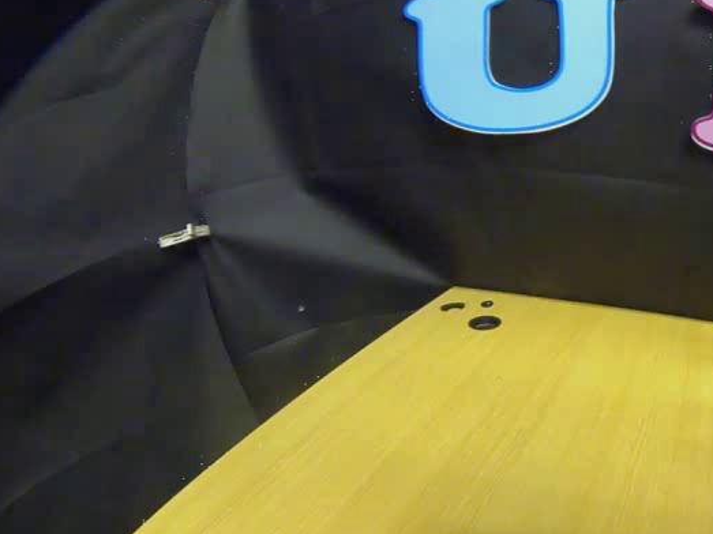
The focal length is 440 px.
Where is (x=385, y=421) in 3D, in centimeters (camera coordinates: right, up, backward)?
(2.6, -20.4, -49.1)

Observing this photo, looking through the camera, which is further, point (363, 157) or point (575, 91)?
point (363, 157)

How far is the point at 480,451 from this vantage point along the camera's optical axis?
39.6 cm

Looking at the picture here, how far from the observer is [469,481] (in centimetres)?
35.8

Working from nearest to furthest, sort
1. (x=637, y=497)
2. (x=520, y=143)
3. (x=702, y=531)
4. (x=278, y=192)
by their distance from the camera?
(x=702, y=531)
(x=637, y=497)
(x=520, y=143)
(x=278, y=192)

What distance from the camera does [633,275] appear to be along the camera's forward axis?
0.561 metres

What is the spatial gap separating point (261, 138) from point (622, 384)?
2.640 ft

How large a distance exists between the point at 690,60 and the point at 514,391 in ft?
1.806

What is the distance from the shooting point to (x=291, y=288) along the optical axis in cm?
88.0

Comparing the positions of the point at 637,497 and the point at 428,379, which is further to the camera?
the point at 428,379

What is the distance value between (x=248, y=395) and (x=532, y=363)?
58.7 cm

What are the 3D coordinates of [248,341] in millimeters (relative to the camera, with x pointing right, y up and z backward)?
(-225, -150, -864)

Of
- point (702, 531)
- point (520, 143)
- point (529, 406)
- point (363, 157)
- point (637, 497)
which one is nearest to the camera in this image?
point (702, 531)

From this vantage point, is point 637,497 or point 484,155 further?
point 484,155

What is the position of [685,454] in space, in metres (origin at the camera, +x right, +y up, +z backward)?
(0.311, -0.206, -0.296)

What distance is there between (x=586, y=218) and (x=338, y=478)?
1.688ft

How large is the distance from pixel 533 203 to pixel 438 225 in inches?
7.01

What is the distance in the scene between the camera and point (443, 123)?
649mm

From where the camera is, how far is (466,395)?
50.0 cm

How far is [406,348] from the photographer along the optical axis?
25.96 inches

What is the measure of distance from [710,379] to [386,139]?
653 mm

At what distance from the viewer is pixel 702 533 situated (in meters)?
0.202

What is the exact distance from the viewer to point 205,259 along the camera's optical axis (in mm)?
842
